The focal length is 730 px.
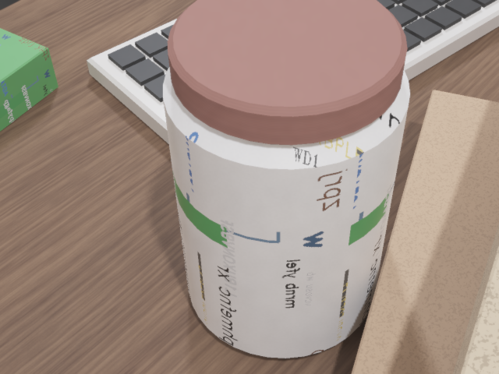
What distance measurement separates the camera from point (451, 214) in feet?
1.021

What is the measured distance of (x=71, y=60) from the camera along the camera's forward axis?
17.88 inches

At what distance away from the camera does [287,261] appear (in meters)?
0.253

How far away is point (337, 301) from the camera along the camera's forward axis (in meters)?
0.279

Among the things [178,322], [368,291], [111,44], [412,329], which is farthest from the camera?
[111,44]

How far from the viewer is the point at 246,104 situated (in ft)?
0.695

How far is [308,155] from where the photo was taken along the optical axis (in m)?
0.221

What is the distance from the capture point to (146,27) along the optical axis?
0.478 meters

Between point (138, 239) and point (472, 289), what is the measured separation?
0.157m

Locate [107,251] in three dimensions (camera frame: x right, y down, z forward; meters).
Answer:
(-0.068, 0.031, 0.347)

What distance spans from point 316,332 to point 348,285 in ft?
0.087

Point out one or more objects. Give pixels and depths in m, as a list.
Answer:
- jar [284, 164]: 0.221 m

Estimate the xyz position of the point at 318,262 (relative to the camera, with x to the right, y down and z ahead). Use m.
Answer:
(0.024, 0.026, 0.256)

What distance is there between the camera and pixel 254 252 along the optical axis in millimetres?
252

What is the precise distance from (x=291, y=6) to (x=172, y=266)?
0.474ft

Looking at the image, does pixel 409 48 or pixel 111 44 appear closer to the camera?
pixel 409 48

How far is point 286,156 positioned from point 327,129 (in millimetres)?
15

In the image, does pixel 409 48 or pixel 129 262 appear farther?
pixel 409 48
